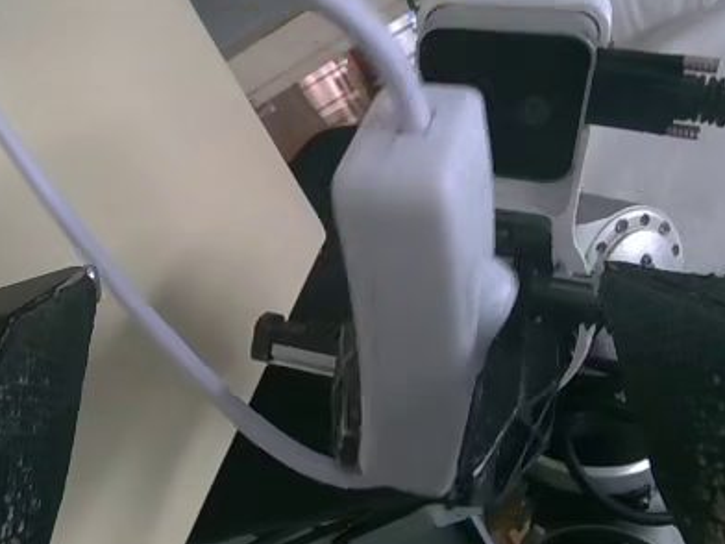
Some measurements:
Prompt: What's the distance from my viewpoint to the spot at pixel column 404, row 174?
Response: 80 millimetres

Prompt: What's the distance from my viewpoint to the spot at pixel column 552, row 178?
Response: 184 millimetres

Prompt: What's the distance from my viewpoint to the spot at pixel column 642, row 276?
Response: 97 millimetres

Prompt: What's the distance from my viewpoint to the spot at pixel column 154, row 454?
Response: 248 millimetres

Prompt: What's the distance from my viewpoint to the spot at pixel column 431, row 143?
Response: 81 millimetres

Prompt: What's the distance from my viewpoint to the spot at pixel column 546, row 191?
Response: 189 millimetres

